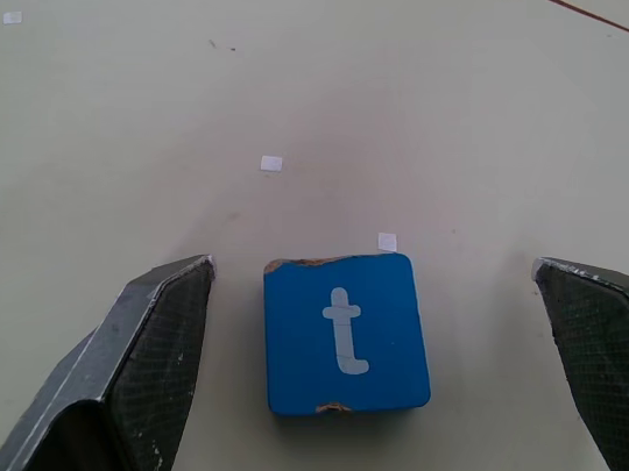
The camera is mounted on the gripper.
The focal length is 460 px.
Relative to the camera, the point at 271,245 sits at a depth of 11.0 centimetres.
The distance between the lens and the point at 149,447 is 6.4 centimetres.
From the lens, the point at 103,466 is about 5.8 centimetres away.
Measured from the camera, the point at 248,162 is 12.0 centimetres away.
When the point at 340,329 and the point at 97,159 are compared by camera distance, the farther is the point at 97,159.
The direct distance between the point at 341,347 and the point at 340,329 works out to 0.3 centimetres.
